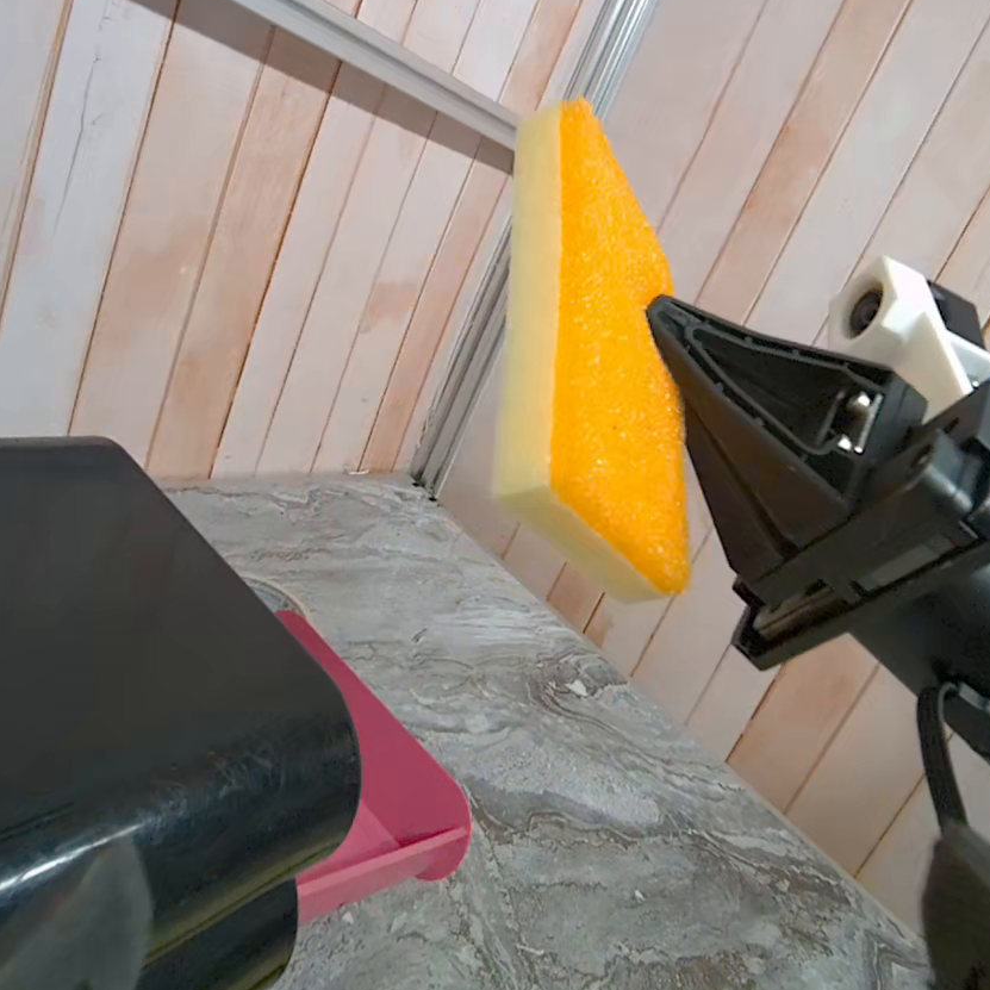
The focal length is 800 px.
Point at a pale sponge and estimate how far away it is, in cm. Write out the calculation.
Location: (593, 418)
Opposite edges: (569, 103), (596, 582)
Apparent size = √((596 - 569)² + (582 - 103)²) = 480 px
Physical size ≈ 11.6 cm
Distance = focal length · physical size / apparent size = 800 · 11.6 / 480 = 19.3 cm
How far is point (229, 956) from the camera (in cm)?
24.5
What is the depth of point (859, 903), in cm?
58.5
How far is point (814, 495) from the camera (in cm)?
20.5
